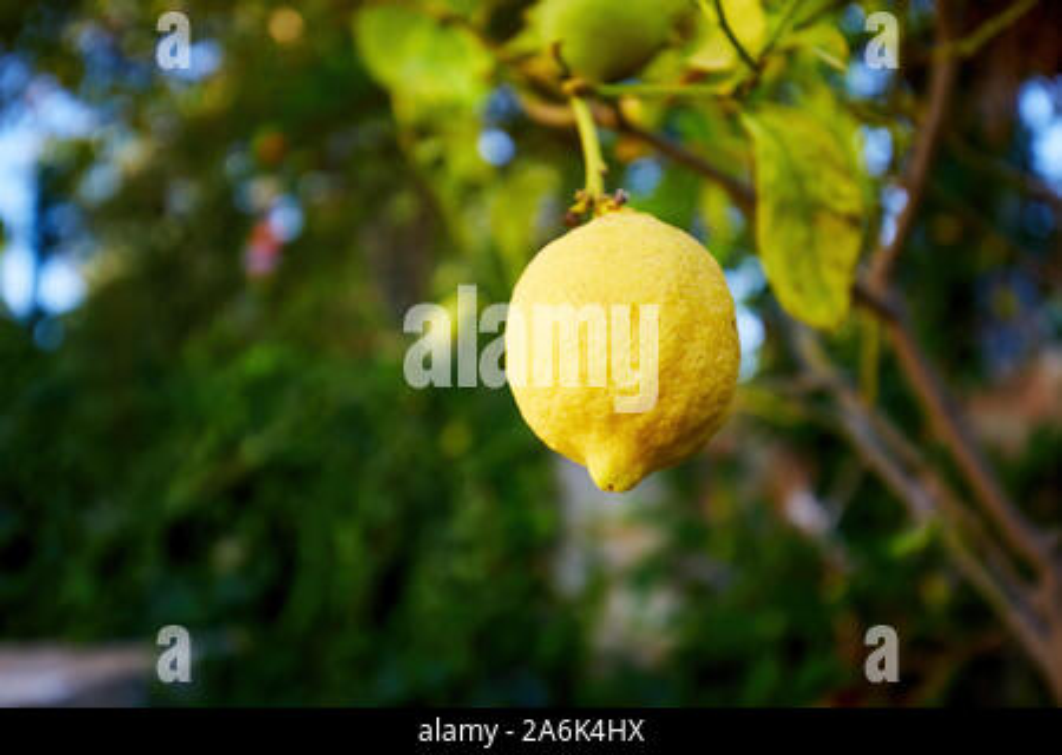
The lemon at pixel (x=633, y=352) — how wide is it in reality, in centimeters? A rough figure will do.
Around 7 cm, I'd say.
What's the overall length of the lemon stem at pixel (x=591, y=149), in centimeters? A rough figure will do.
Approximately 4 cm.
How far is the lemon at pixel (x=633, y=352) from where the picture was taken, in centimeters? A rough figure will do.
That's 41 cm.
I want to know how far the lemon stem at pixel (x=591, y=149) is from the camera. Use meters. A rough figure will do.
Roughly 0.46 m.
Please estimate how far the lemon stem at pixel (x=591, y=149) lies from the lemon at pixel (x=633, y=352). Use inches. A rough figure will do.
3 in
